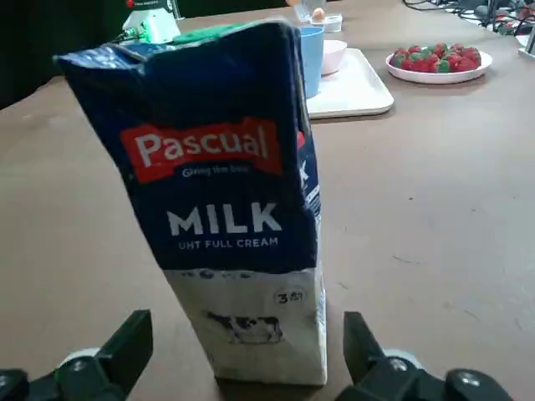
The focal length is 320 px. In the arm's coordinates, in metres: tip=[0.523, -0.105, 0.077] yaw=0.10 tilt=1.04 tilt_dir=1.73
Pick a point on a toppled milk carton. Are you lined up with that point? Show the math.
Toppled milk carton: pixel (201, 123)
Going straight down, the gripper lands at: (250, 315)
Error right in the image ≈ -0.001 m
Error up in the image ≈ 0.001 m
Image right, in the arm's axes = (cos(yaw), sin(yaw)) = (cos(0.10), sin(0.10)) = (0.995, 0.100)
Image up, in the arm's axes = (-sin(yaw), cos(yaw)) = (-0.100, 0.995)
Move = error right × image right + error up × image up = -0.001 × (0.995, 0.100) + 0.001 × (-0.100, 0.995) = (-0.001, 0.001) m
Goal = tip + move = (0.523, -0.105) + (-0.001, 0.001) = (0.522, -0.104) m
Distance to move = √((-0.001)² + 0.001²) = 0.001 m
Lined up (within 0.02 m)? 0.001 < 0.02, so yes
